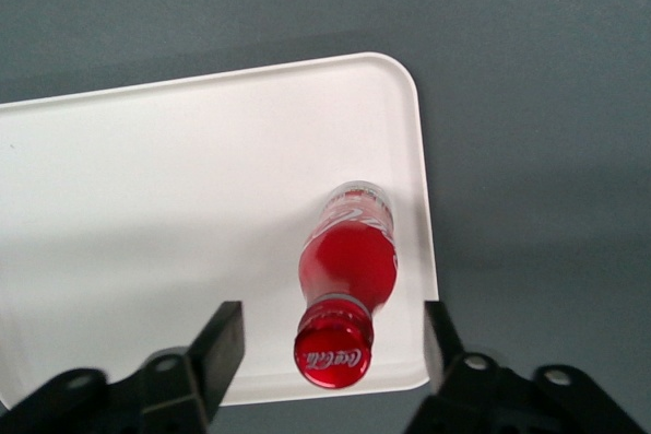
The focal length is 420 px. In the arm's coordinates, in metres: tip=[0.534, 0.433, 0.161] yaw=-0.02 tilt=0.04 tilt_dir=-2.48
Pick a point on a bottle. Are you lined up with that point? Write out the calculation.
Bottle: at (347, 265)
Going straight down, the gripper lands at: (328, 317)
Offset right in the image ≈ 0.005 m
Offset up in the image ≈ 0.005 m
Image right, in the arm's axes = (cos(yaw), sin(yaw)) = (cos(-0.02), sin(-0.02)) = (1.000, -0.020)
Image up, in the arm's axes = (-sin(yaw), cos(yaw)) = (0.020, 1.000)
Move = offset right · image right + offset up · image up = 0.005 · (1.000, -0.020) + 0.005 · (0.020, 1.000) = (0.005, 0.005) m
Goal = tip + move = (0.534, 0.433) + (0.005, 0.005) = (0.539, 0.438) m
Length of the move = √(0.005² + 0.005²) = 0.007 m
Lined up (within 0.02 m)? 0.007 < 0.02, so yes
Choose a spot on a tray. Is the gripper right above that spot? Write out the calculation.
Tray: at (161, 200)
Going straight down, the gripper lands at: (328, 317)
Offset right in the image ≈ -0.149 m
Offset up in the image ≈ 0.007 m
Image right, in the arm's axes = (cos(yaw), sin(yaw)) = (cos(-0.02), sin(-0.02)) = (1.000, -0.020)
Image up, in the arm's axes = (-sin(yaw), cos(yaw)) = (0.020, 1.000)
Move = offset right · image right + offset up · image up = -0.149 · (1.000, -0.020) + 0.007 · (0.020, 1.000) = (-0.149, 0.010) m
Goal = tip + move = (0.534, 0.433) + (-0.149, 0.010) = (0.385, 0.443) m
Length of the move = √((-0.149)² + 0.010²) = 0.149 m
Lined up (within 0.02 m)? 0.149 ≥ 0.02, so no
